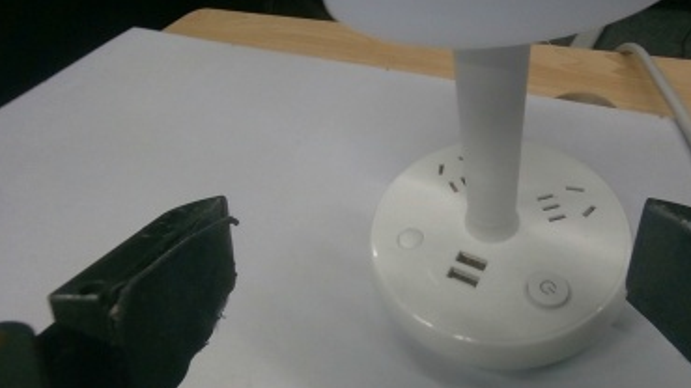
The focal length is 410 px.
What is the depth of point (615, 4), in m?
0.075
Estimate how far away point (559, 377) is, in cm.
16.5
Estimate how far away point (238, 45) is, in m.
0.428
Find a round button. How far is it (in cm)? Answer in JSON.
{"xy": [546, 286], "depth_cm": 16.0}
